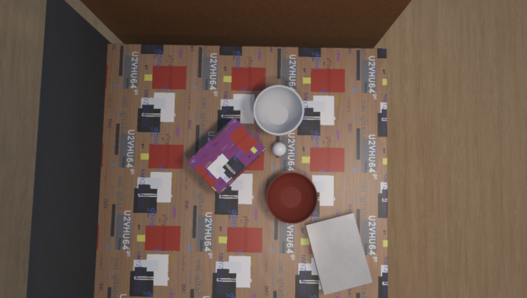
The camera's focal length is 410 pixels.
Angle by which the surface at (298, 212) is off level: 39 deg
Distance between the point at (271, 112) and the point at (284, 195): 9.6 inches
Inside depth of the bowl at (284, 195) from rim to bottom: 1.7 inches
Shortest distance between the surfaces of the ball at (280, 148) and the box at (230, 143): 0.8 inches
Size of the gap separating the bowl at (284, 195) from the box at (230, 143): 3.0 inches
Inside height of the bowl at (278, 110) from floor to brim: 2.8 inches
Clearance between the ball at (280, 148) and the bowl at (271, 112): 0.9 inches
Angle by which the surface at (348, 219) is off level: 0 deg
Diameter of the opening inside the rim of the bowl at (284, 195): 5.4 inches
